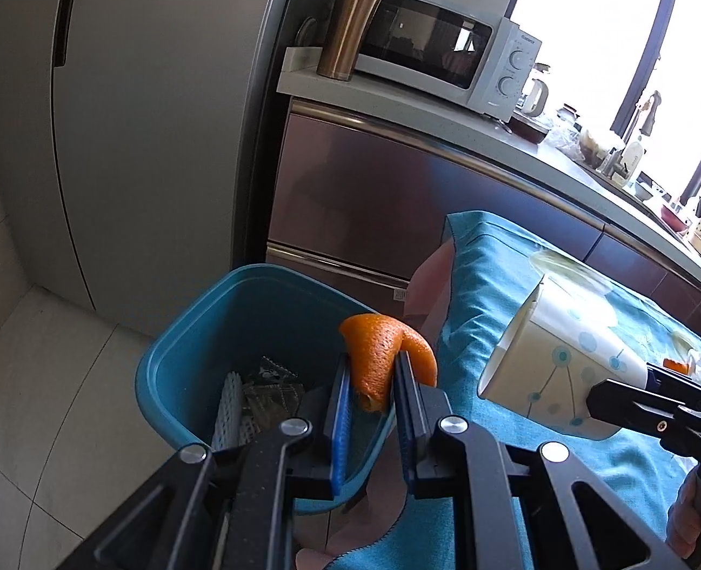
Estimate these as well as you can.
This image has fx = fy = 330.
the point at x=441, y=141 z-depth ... 54.1 cm.
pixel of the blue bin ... x=195, y=360
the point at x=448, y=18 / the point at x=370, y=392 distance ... 75.3 cm.
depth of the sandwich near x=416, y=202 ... No sandwich in this image.
